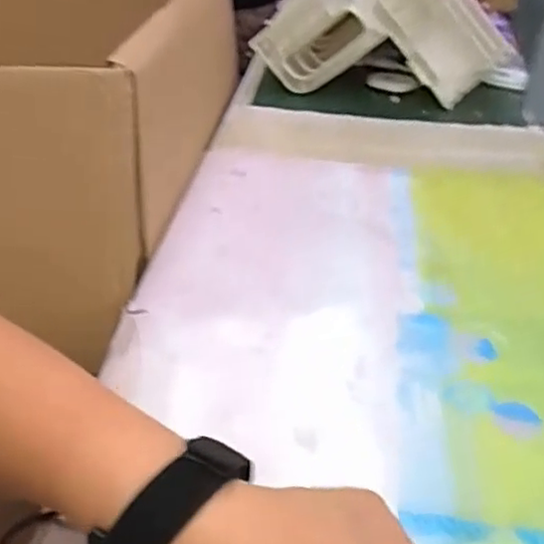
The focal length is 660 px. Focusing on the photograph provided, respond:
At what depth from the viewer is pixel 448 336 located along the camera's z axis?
1.485ft

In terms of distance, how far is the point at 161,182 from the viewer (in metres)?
0.61

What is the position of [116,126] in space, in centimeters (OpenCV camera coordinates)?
(-10.7, -9.9, 45.4)

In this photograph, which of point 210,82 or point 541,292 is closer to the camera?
point 541,292

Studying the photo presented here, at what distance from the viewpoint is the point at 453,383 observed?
42.0cm

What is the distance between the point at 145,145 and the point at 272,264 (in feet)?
0.48

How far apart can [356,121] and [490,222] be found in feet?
0.71

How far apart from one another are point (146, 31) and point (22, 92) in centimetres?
11.0

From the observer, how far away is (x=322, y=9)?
0.75 meters

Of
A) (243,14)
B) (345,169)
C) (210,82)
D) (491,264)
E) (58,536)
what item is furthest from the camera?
(243,14)

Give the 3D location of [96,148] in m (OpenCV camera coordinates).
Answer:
(-0.126, -0.088, 0.470)

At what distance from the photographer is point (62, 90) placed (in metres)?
0.43

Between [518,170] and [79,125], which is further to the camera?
[518,170]

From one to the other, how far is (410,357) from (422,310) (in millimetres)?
47

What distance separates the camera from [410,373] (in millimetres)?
426

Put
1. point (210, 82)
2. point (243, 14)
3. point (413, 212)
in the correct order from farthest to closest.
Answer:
point (243, 14), point (210, 82), point (413, 212)

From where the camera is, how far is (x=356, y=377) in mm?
424

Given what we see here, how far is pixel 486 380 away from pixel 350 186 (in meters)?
0.23

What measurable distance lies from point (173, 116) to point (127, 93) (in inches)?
6.82

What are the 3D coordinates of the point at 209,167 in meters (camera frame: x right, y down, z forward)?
(-0.060, -0.097, 0.625)

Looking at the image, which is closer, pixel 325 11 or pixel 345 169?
pixel 345 169

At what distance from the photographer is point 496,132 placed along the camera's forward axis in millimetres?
722

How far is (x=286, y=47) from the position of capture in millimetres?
784
